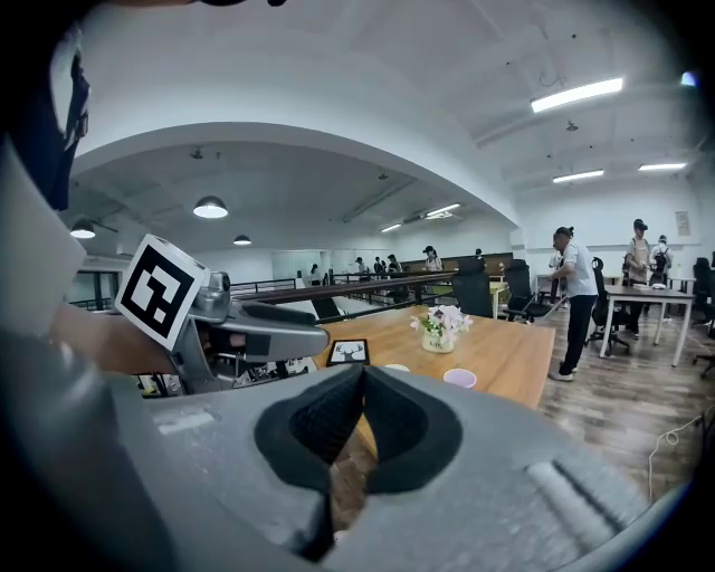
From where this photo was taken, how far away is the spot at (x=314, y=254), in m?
5.407
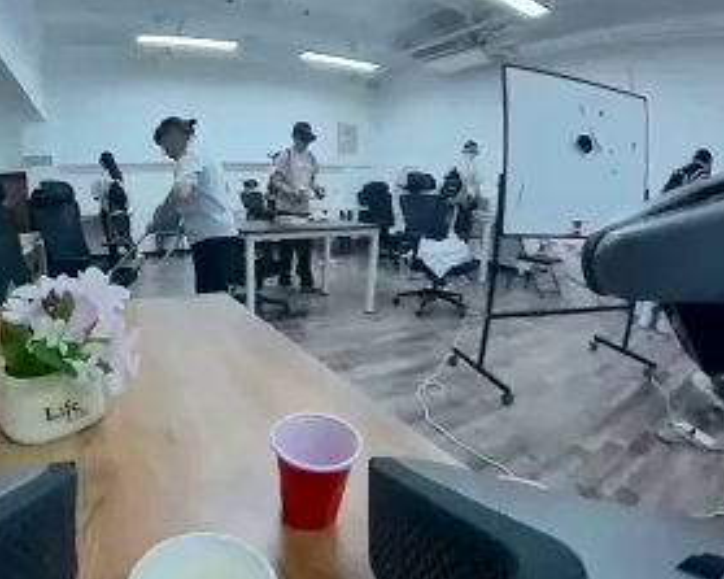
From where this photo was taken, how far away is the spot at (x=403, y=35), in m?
5.627
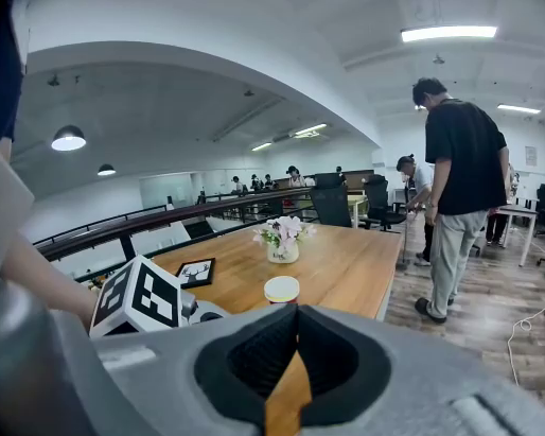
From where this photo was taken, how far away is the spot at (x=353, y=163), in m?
5.146
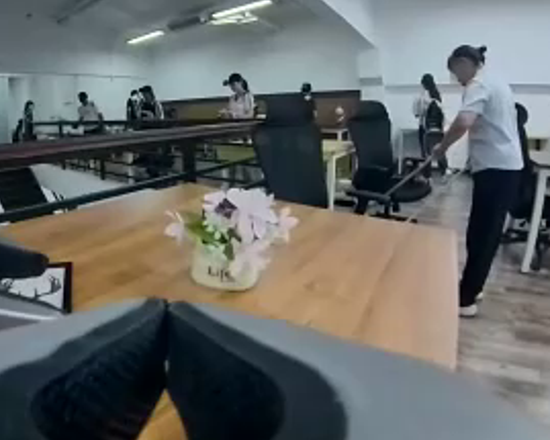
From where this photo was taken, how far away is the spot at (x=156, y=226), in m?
0.833
